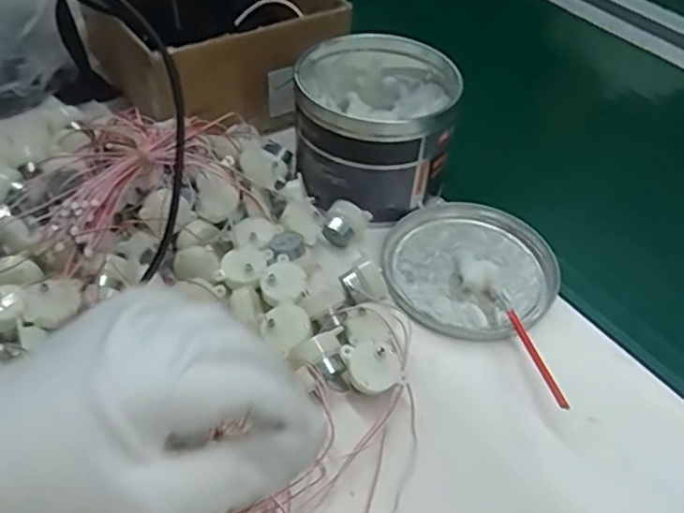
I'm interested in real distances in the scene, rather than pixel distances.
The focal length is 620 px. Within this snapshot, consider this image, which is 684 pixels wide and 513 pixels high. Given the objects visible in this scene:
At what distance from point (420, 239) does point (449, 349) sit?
107 millimetres

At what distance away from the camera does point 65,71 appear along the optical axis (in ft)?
1.974

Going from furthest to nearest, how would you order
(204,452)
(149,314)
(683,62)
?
(683,62), (149,314), (204,452)

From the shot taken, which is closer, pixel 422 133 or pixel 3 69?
pixel 422 133

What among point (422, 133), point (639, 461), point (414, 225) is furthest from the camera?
point (414, 225)

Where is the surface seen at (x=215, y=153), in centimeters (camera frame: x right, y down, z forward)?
(-9.7, -7.9, 47.4)

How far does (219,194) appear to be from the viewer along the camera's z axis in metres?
0.456

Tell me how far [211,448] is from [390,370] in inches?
7.05

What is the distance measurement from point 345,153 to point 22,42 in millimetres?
315

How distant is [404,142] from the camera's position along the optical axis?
0.450 metres

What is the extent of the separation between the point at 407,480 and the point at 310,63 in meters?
0.324

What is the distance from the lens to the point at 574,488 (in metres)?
0.361

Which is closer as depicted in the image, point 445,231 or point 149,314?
point 149,314

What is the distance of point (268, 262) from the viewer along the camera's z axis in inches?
17.19

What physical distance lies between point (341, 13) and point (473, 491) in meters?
0.397

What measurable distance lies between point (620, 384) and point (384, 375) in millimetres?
161

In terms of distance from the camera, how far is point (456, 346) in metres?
0.424

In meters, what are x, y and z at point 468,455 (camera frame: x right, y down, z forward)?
(0.076, 0.120, 0.372)

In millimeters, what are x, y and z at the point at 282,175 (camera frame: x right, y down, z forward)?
(-48, -66, 504)

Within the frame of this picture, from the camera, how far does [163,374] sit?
219mm

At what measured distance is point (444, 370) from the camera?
0.409 m

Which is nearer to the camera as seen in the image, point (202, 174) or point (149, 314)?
point (149, 314)

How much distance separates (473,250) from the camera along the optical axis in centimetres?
48.4
